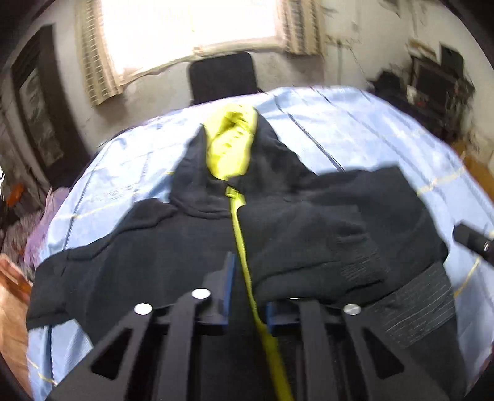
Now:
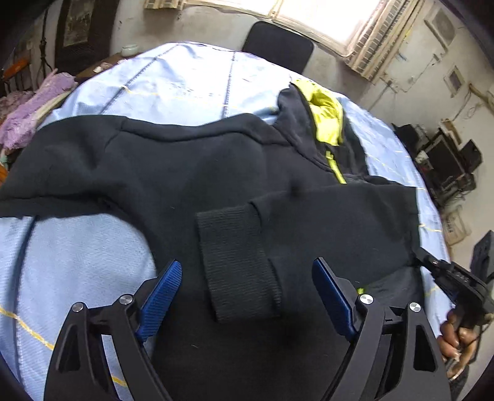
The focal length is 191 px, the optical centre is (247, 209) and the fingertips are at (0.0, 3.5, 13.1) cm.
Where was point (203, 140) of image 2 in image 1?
[104, 250]
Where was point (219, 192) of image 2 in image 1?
[109, 292]
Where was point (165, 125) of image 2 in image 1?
[91, 243]
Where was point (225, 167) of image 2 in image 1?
[112, 270]
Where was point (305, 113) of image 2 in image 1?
[200, 158]
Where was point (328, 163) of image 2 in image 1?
[228, 204]
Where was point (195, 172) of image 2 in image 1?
[96, 282]
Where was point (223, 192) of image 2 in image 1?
[112, 292]
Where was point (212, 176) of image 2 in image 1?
[104, 282]
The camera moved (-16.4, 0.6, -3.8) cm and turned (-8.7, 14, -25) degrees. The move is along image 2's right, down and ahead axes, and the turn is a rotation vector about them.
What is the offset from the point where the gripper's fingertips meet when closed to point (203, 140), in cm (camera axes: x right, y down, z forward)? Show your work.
In image 1: (104, 250)
Lens distortion: too large to triangulate
Depth ≈ 16.5 cm
Right of the camera ≈ -4.1 cm
Down from the camera ≈ -6.4 cm
From the fingertips = (right, down, depth) - fingertips = (-4.1, -6.4, 16.5) - (0.0, 3.5, 13.1) = (-4.1, -9.9, 3.4) cm
Between the fingers? no
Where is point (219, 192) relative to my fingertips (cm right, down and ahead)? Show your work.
In image 1: (109, 292)
Lens distortion: too large to triangulate
Depth ≈ 14.3 cm
Right of the camera = (x - centre x) * depth / focal length = (219 - 247) * 14.3 / 191 = -2.1 cm
Down from the camera = (y - centre y) * depth / focal length = (192 - 209) * 14.3 / 191 = -1.3 cm
From the fingertips = (right, down, depth) - fingertips = (-2.1, -1.3, 14.3) - (0.0, 3.5, 13.1) = (-2.1, -4.8, 1.2) cm
Between the fingers? no
